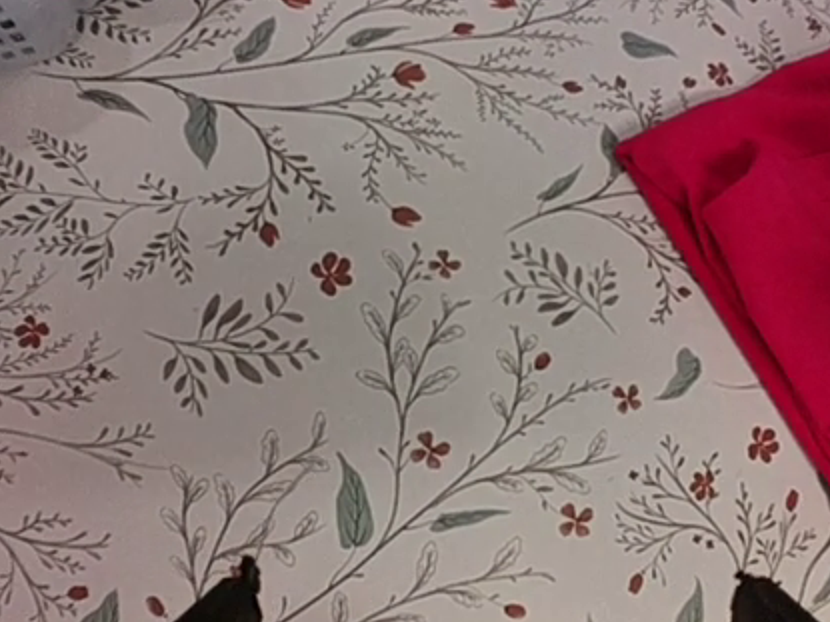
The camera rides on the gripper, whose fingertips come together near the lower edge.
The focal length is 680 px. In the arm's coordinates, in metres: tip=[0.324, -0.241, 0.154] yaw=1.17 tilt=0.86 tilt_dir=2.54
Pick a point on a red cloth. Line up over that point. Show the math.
Red cloth: pixel (827, 281)
Going straight down, the gripper lands at: (402, 572)
Gap right in the picture ≈ 0.191 m
Gap up in the picture ≈ 0.123 m
Picture right, in the arm's axes = (cos(yaw), sin(yaw)) = (cos(1.17), sin(1.17)) = (0.390, 0.921)
Picture up, in the arm's axes = (-sin(yaw), cos(yaw)) = (-0.921, 0.390)
Move = gap right * picture right + gap up * picture up = 0.191 * (0.390, 0.921) + 0.123 * (-0.921, 0.390) = (-0.039, 0.224) m
New position = tip + move = (0.324, -0.241) + (-0.039, 0.224) = (0.285, -0.017) m
Length of the move = sqrt((-0.039)^2 + 0.224^2) = 0.227 m
Lined up before moving (within 0.02 m)? 0.227 >= 0.02, so no
